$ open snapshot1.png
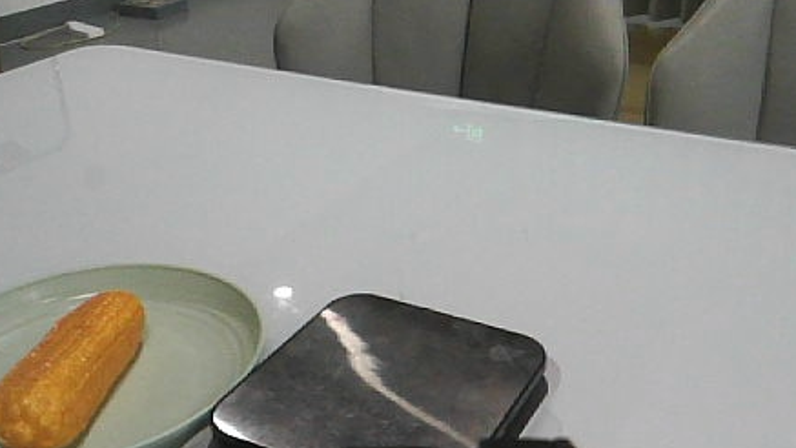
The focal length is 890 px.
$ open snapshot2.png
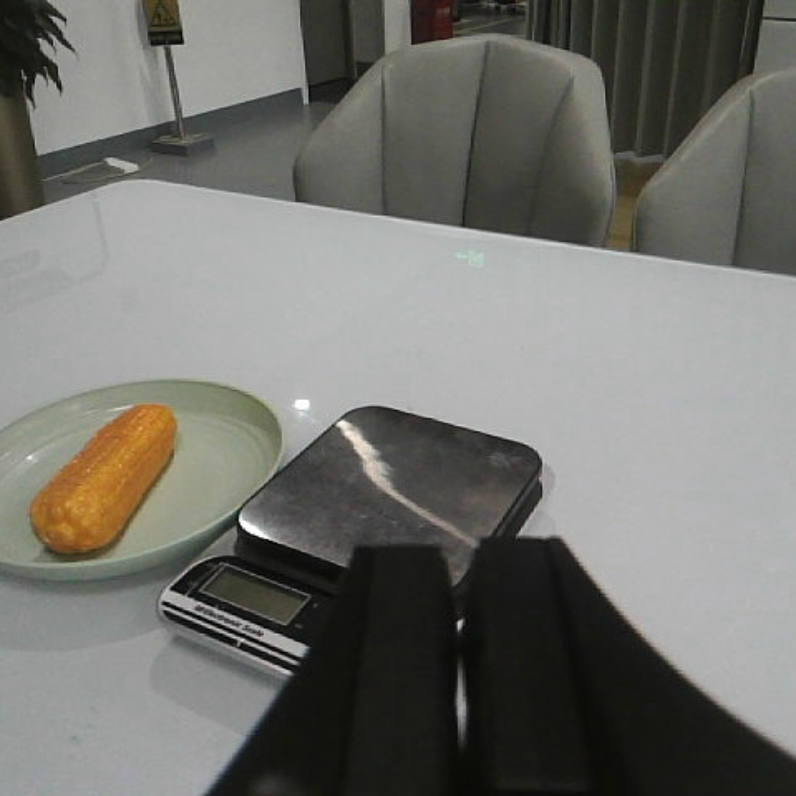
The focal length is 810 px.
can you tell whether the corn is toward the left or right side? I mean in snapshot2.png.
Left

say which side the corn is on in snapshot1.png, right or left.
Left

